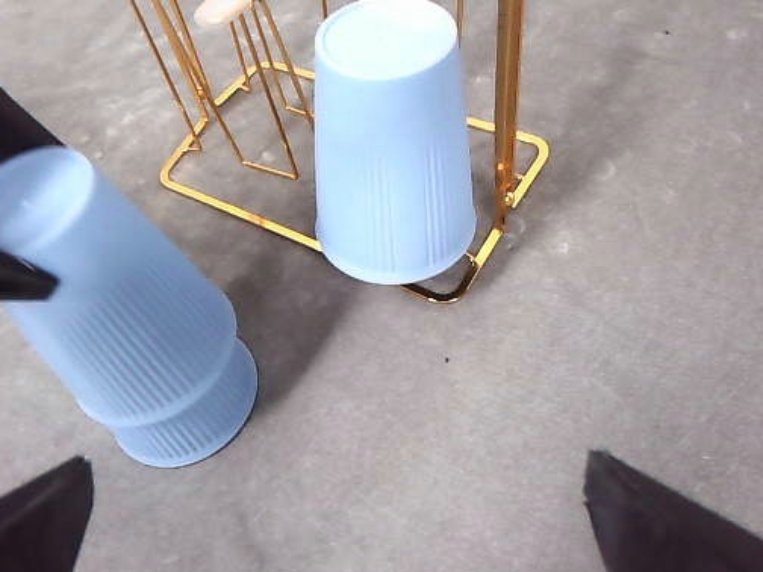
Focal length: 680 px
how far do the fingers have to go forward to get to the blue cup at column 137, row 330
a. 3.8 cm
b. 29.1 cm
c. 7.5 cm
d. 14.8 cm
d. 14.8 cm
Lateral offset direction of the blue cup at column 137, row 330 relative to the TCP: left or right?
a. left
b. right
a. left
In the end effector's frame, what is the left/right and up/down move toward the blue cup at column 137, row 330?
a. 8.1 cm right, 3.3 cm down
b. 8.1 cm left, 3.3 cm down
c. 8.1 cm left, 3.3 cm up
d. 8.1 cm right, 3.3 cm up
b. 8.1 cm left, 3.3 cm down
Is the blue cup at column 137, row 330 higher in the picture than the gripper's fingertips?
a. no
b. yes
b. yes
